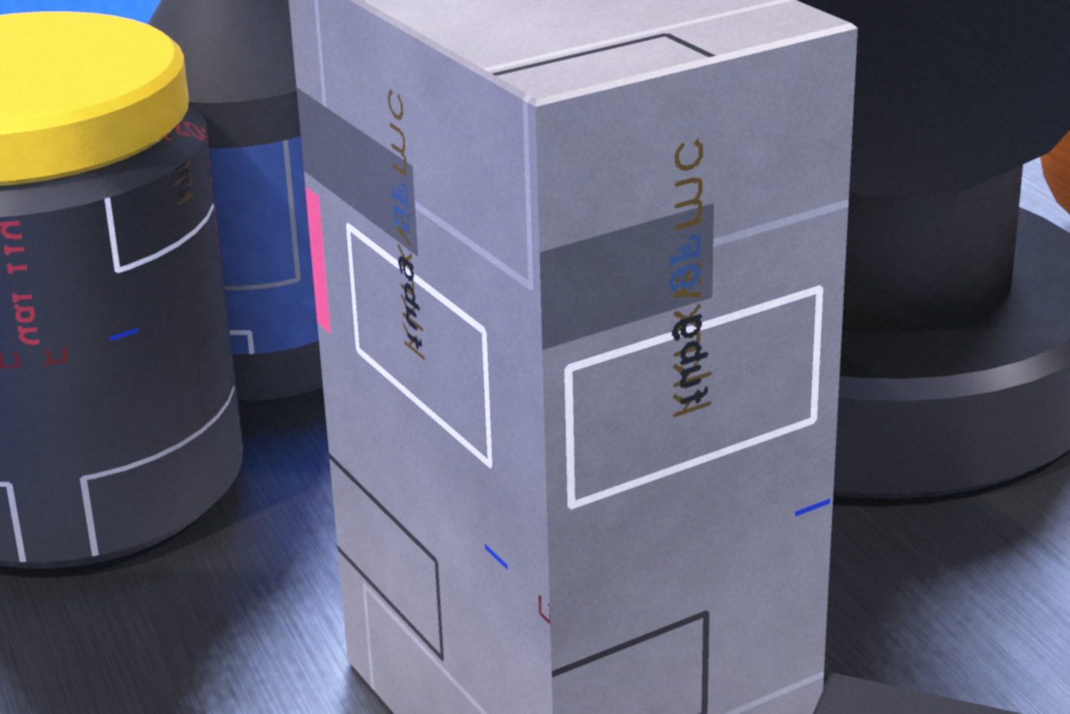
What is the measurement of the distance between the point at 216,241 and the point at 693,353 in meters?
0.183

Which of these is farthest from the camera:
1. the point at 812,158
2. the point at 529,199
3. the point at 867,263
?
the point at 867,263

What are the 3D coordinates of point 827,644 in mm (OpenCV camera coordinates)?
(67, 66, 452)

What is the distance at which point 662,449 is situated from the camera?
34.7 cm

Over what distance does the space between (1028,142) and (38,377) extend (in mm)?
238

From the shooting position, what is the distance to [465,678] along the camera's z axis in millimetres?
391

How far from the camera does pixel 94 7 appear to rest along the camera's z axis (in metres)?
3.665

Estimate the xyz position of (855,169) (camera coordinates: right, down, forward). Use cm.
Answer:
(7.6, -4.5, 47.0)

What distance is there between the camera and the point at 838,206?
0.346 metres

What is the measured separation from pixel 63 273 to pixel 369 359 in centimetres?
9.5

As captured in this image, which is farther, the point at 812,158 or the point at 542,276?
the point at 812,158

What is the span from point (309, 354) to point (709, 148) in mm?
253

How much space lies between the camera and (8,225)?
43.7 centimetres

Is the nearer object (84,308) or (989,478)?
(84,308)

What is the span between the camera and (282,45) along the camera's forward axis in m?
0.524

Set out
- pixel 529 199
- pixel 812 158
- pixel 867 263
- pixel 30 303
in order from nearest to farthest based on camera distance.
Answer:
pixel 529 199 → pixel 812 158 → pixel 30 303 → pixel 867 263

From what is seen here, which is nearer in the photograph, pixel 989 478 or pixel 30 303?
pixel 30 303

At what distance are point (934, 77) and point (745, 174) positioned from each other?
144 millimetres

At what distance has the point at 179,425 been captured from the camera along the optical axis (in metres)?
0.481

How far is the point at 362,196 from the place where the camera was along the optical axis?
1.216 ft

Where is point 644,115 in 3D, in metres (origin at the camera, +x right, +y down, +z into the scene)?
(0.017, -0.038, 0.315)

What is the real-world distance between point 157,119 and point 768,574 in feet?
0.593

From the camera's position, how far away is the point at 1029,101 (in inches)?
18.17
